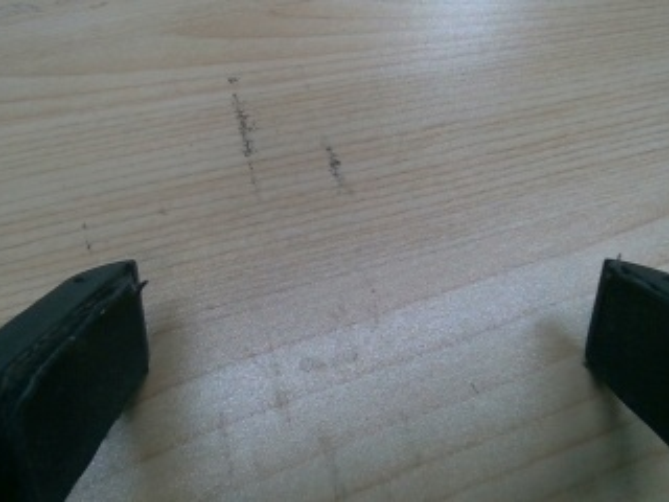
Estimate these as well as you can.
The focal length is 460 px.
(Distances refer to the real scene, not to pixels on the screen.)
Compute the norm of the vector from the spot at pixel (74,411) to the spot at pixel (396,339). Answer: 62 millimetres
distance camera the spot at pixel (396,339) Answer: 98 millimetres
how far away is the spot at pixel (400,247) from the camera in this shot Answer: 109 millimetres
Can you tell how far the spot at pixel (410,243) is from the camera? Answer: 109 millimetres
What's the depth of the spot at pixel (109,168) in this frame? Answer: 117 millimetres
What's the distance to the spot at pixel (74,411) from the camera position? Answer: 63 millimetres
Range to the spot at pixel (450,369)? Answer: 96 millimetres
